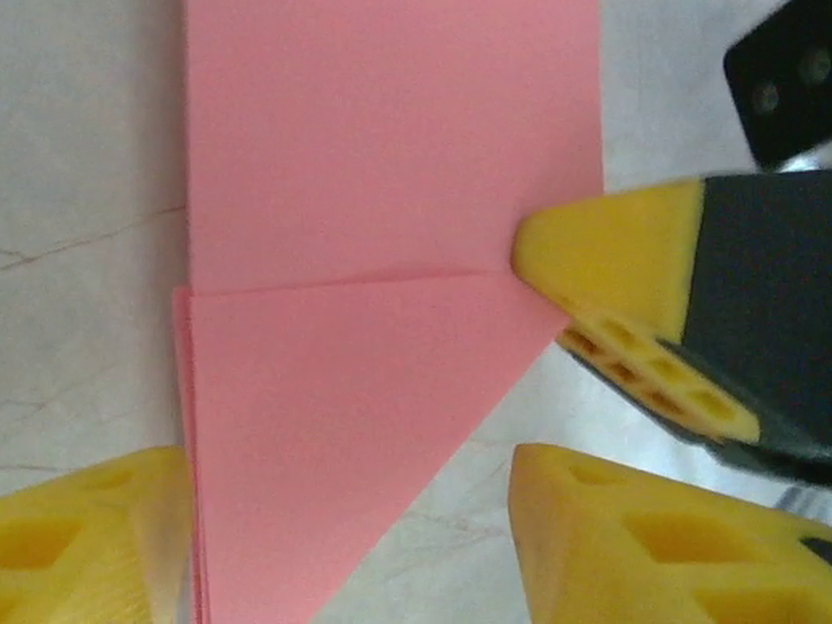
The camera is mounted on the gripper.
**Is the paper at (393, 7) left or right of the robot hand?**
right

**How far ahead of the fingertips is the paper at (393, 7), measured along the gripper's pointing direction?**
3.1 inches

